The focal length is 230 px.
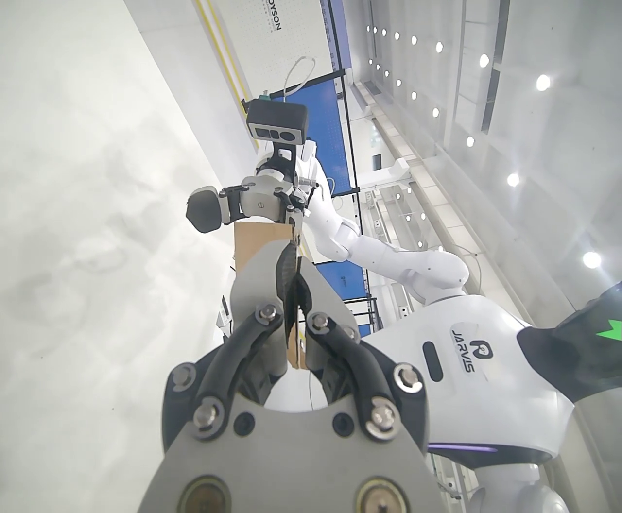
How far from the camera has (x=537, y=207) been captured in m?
3.243

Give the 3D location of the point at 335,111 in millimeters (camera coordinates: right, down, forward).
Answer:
(447, -1769, 2693)

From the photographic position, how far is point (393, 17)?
5.206 m

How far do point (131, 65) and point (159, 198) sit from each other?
25.2cm

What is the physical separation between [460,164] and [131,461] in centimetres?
607.2

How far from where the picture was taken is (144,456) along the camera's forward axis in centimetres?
31.0

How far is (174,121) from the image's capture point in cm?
51.1

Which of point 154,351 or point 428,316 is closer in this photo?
point 154,351

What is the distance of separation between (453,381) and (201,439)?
17.25 inches

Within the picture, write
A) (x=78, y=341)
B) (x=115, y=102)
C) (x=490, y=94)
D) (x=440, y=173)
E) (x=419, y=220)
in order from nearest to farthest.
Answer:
1. (x=78, y=341)
2. (x=115, y=102)
3. (x=490, y=94)
4. (x=440, y=173)
5. (x=419, y=220)

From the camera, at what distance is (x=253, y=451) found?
5.2 centimetres

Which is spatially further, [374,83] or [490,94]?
[374,83]

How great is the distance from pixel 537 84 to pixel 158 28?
174.56 inches

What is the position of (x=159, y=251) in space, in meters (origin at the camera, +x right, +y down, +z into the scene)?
(-0.250, -0.016, 0.416)

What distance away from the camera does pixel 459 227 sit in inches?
190.17

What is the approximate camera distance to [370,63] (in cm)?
607.6

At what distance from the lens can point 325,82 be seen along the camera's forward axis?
97.93 inches

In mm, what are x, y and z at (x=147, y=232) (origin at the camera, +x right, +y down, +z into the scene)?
(-259, -49, 395)

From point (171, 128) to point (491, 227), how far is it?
17.728 ft

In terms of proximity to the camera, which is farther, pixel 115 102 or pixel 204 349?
pixel 204 349

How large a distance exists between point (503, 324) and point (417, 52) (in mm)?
6898

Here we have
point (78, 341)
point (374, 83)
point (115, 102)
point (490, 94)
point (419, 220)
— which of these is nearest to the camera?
point (78, 341)

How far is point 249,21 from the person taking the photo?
82.97 inches
